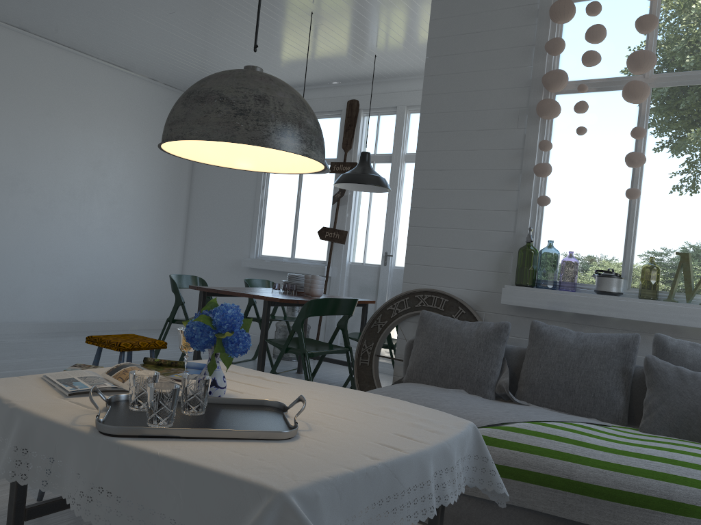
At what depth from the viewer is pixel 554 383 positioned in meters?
3.52

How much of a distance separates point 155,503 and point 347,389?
45.0 inches

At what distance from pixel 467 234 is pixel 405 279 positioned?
0.61m

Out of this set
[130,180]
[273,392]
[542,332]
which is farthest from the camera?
[130,180]

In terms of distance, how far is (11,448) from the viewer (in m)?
1.81

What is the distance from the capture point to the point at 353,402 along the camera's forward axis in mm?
2363

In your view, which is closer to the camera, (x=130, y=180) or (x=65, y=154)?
(x=65, y=154)

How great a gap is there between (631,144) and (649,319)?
1.17 metres

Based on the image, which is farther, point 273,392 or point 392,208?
point 392,208

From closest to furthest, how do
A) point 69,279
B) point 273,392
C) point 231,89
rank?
point 231,89 → point 273,392 → point 69,279

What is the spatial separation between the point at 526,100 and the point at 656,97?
84 centimetres

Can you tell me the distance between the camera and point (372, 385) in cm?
469

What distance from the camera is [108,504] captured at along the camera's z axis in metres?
1.61

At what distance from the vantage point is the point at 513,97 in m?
4.37

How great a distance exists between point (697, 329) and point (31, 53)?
25.1ft

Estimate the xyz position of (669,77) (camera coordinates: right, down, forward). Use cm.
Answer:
(203, -125, 386)

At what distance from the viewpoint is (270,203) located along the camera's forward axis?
28.8ft

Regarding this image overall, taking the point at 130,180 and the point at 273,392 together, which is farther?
the point at 130,180

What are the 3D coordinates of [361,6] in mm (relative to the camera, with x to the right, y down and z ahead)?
(99, -2496, 5665)

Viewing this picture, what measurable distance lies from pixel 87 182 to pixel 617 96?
6.72m

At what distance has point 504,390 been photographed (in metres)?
3.64

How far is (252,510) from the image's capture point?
1.42m

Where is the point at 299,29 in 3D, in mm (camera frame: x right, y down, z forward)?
(-535, -2567, 6364)
